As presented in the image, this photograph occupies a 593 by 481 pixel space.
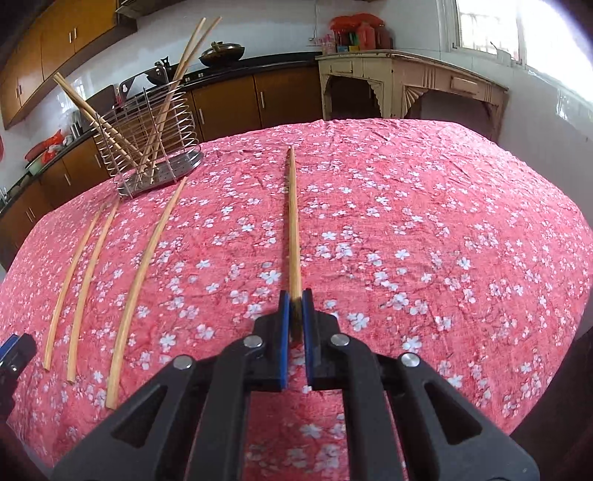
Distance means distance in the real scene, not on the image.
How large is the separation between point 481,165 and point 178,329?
16.77 inches

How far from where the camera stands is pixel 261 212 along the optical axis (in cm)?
19.6

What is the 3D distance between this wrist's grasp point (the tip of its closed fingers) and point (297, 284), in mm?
12

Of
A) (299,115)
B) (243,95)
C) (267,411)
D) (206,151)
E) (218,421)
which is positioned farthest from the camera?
(299,115)

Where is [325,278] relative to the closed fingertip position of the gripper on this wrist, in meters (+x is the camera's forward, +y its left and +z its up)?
(0.012, -0.018, 0.014)

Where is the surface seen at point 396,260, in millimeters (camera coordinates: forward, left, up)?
(145, -69, -13)

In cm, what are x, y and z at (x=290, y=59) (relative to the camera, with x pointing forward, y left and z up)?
(142.0, 4.3, 148.2)

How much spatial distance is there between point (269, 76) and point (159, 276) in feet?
4.470

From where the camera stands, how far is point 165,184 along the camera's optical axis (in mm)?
269

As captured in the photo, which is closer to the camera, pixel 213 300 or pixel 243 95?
pixel 213 300

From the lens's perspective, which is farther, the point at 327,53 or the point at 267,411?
the point at 327,53

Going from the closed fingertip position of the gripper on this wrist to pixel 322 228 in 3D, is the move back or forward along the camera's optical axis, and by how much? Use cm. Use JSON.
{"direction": "forward", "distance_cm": 4.6}

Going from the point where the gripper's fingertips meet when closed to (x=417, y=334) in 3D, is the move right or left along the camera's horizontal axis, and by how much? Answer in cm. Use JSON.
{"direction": "right", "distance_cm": 6.7}

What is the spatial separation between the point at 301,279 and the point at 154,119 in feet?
0.884

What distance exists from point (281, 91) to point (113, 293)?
55.04 inches

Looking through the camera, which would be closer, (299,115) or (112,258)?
(112,258)

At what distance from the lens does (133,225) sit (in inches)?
8.16

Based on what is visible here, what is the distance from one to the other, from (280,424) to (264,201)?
178mm

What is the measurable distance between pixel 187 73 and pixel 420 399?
6.598 ft

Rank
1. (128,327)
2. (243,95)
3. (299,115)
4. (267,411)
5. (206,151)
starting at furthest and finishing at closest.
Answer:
(299,115)
(243,95)
(206,151)
(128,327)
(267,411)

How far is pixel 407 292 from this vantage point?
0.127m

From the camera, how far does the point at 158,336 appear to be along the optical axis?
0.383 ft

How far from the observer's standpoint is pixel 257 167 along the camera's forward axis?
0.268 metres

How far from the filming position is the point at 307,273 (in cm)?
14.6

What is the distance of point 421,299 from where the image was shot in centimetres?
12.2

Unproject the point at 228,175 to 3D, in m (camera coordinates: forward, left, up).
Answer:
(0.259, 0.081, 0.080)

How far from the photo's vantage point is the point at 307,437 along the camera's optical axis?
0.250 feet
